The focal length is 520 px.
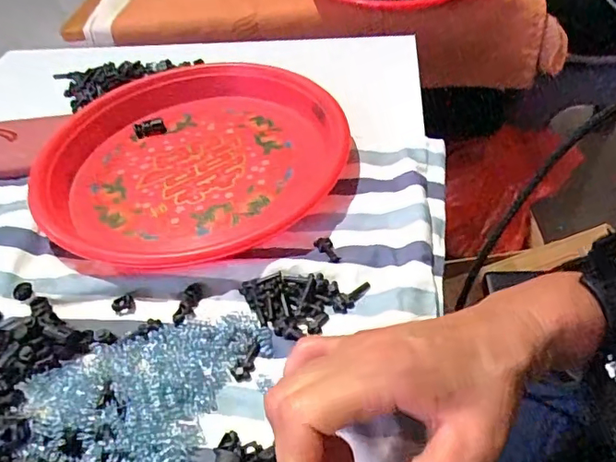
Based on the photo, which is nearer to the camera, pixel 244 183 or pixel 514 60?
pixel 244 183

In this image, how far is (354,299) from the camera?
1.115ft

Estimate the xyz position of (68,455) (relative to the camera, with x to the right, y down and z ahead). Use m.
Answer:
(-0.126, 0.118, 0.276)

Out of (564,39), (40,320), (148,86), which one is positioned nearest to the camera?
(40,320)

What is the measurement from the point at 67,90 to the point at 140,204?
9.31 inches

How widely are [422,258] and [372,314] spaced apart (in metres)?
0.054

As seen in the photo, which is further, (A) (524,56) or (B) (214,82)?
(A) (524,56)

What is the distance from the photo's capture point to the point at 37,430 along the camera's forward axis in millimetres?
287

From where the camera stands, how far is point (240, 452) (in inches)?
10.72

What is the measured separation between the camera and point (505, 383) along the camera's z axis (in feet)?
0.717

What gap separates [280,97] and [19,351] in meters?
0.309

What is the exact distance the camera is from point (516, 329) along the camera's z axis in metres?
0.239

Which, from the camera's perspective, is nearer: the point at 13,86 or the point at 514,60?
the point at 13,86

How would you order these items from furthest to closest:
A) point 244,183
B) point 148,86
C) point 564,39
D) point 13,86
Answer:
point 564,39 → point 13,86 → point 148,86 → point 244,183

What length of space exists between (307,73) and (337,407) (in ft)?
1.747

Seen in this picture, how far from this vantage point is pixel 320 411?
203 millimetres

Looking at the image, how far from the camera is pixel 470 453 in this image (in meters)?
0.204

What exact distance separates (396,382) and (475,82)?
68.2cm

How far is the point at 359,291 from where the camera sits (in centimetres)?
34.2

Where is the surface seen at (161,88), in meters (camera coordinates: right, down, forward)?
(-0.144, -0.141, 0.509)

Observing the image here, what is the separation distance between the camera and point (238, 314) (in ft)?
1.102

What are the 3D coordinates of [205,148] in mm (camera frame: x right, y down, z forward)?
(-92, -75, 465)

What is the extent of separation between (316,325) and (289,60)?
1.372 feet
